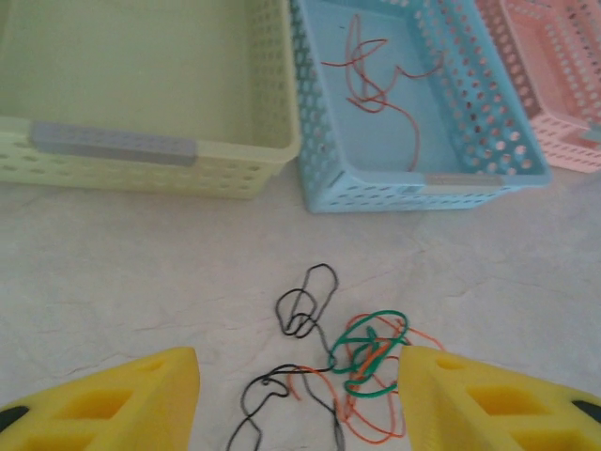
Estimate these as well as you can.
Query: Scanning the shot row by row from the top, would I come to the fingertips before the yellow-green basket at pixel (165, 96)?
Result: nope
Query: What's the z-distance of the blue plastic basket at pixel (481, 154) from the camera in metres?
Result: 0.373 metres
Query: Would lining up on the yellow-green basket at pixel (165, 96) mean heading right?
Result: nope
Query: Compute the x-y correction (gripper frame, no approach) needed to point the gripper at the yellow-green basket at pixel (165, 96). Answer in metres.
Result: left by 0.108 metres, then up by 0.036 metres
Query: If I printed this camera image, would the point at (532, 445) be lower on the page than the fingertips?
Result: yep
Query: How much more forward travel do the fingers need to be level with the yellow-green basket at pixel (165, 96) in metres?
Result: 0.254 metres
